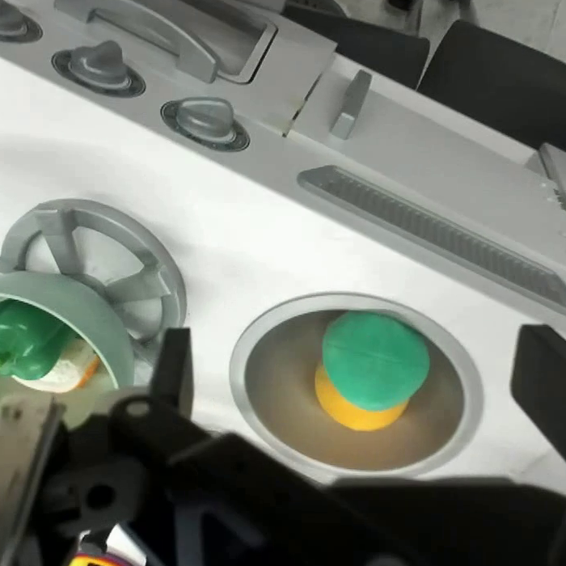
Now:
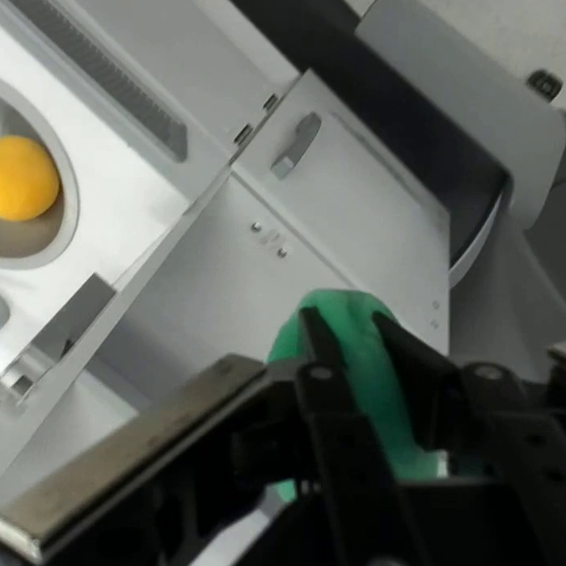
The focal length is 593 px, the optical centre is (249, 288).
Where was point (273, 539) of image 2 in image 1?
on the gripper
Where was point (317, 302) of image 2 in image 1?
moved
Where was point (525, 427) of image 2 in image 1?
on the gripper
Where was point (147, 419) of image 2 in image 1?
on the gripper
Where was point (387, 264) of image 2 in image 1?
out of view
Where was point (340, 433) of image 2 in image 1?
on the gripper
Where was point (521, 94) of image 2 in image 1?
out of view
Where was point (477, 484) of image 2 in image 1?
on the gripper
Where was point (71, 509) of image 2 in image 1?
on the gripper
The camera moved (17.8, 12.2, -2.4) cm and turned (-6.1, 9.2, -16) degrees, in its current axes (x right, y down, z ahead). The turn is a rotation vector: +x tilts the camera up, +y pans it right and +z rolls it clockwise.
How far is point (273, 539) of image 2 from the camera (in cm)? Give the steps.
Match in image 1: it moves with the camera, so can't triangulate
Estimated depth ≈ 8.5 cm
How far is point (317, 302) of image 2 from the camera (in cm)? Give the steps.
Match in image 1: it moved, so can't triangulate
Estimated depth ≈ 16.9 cm
